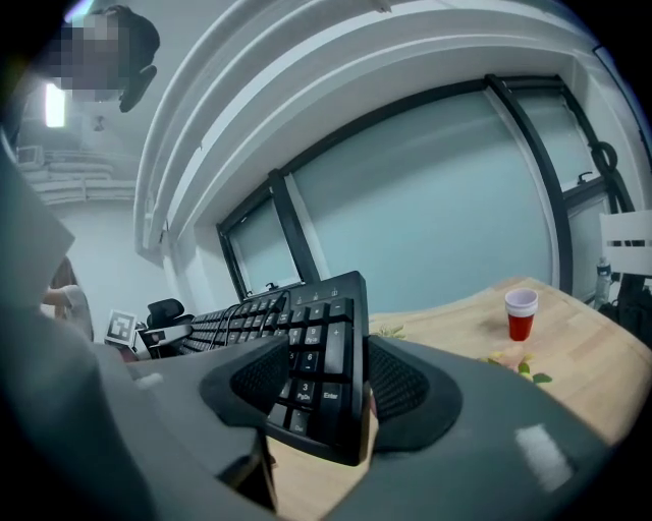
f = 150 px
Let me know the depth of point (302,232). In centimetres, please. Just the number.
104.1
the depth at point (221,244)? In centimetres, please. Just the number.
136.8
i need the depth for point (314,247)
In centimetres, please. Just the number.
105.2
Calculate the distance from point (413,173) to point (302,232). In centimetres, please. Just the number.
77.3
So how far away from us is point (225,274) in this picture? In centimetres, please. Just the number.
133.3
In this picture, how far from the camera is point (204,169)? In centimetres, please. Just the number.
84.4
